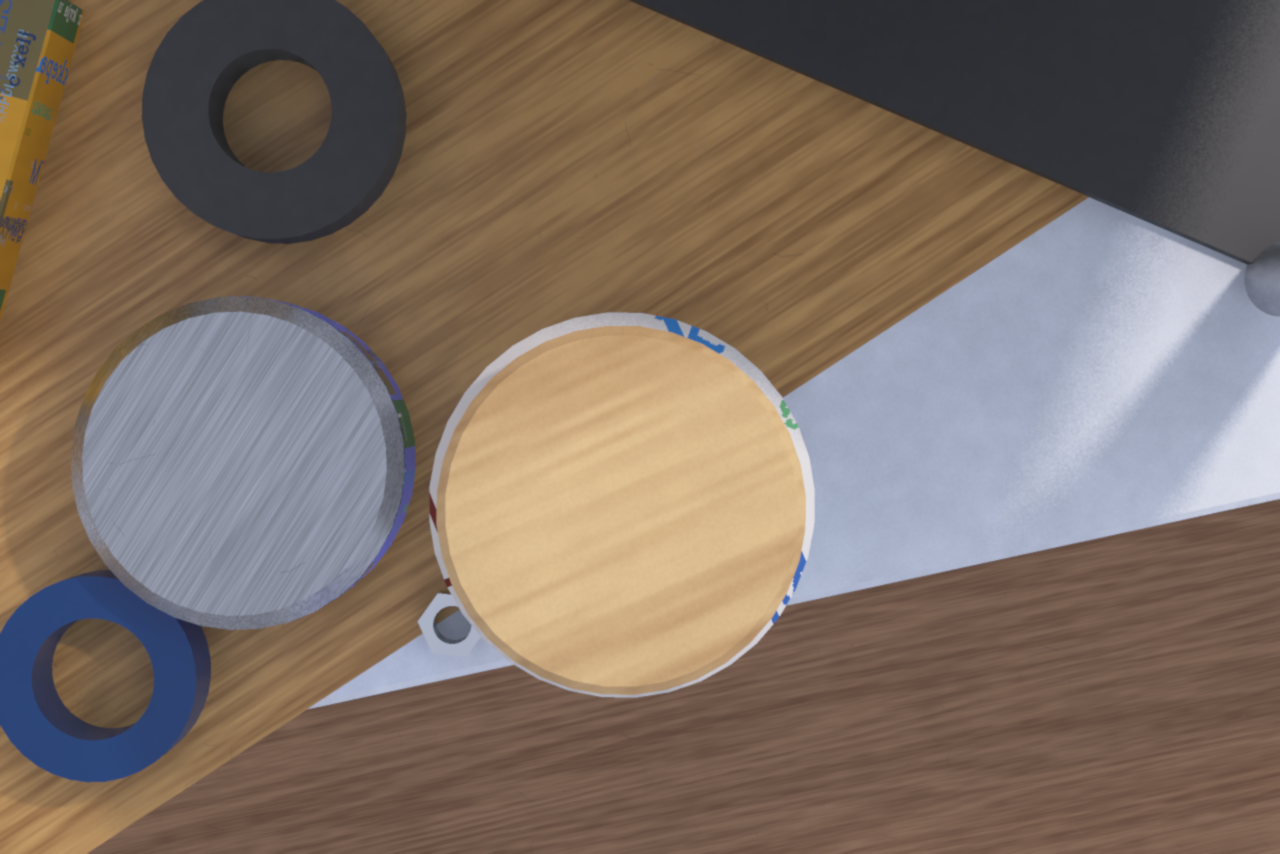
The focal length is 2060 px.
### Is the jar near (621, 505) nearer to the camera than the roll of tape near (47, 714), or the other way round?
The jar.

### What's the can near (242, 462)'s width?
3.4 inches.

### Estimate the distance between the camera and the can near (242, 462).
20.5 inches.

